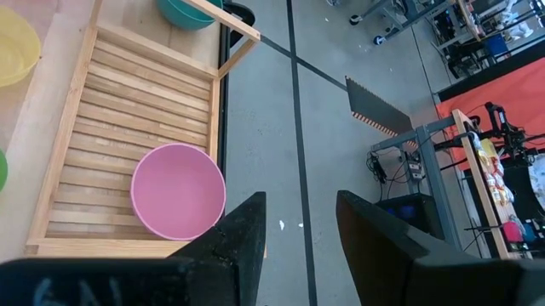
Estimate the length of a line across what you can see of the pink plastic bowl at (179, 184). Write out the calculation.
Actual span ~ 14.0 cm
Edges: (142, 220), (213, 161)
Apparent span = sqrt((213 - 142)**2 + (220 - 161)**2) = 92 px
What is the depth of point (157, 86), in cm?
52.9
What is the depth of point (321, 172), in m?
2.164
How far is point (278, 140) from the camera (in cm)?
197.1
